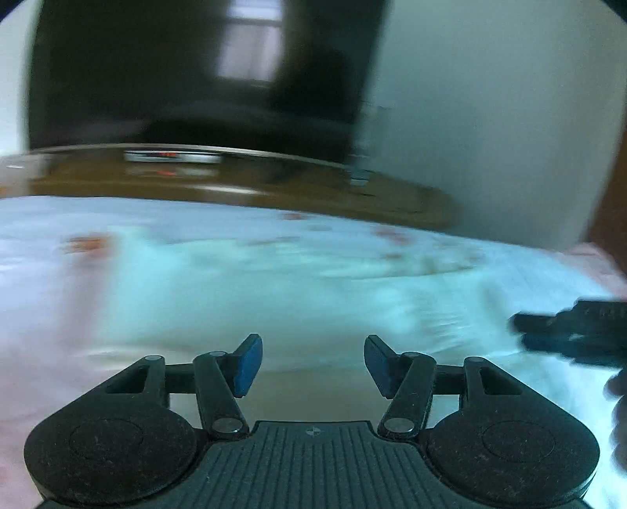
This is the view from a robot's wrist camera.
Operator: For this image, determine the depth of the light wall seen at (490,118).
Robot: 94.8cm
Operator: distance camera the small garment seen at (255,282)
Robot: 26.4cm
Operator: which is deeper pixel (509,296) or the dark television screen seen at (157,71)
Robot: the dark television screen seen at (157,71)
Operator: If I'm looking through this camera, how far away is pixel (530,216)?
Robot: 124.0cm
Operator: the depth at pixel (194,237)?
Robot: 30.2cm
